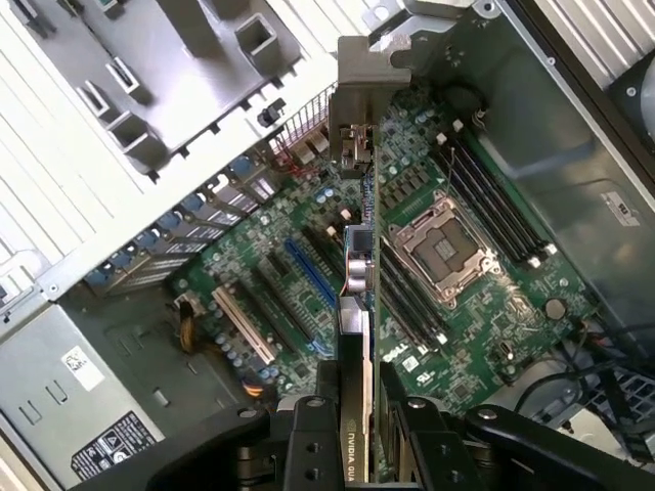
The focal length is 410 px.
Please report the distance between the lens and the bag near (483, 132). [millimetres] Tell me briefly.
This photo doesn't show any bag.
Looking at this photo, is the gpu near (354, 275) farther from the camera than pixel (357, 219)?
No
